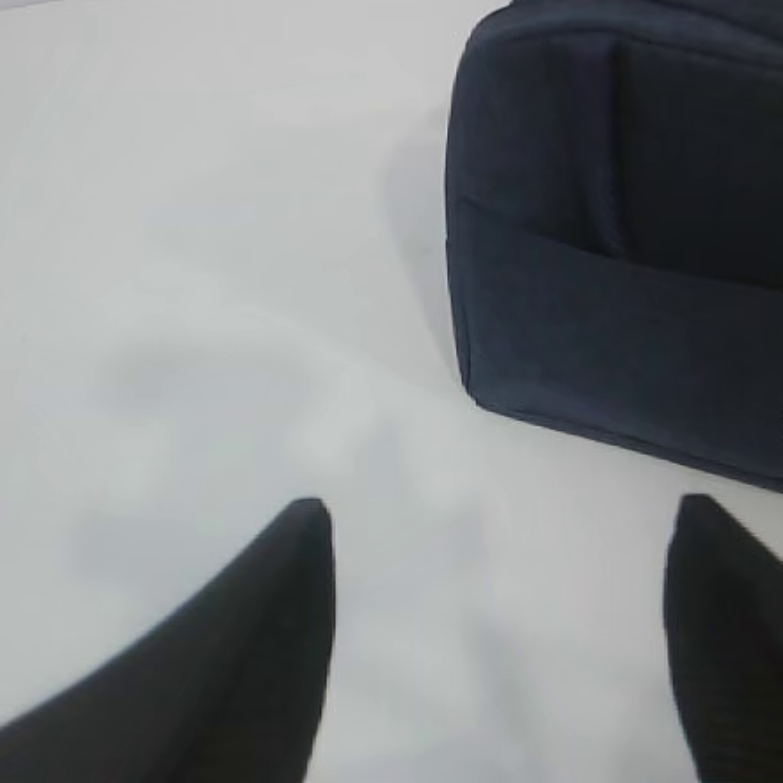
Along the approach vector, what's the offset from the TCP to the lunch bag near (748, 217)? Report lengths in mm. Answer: 167 mm
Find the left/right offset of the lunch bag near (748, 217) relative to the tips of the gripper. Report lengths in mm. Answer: 80 mm to the right
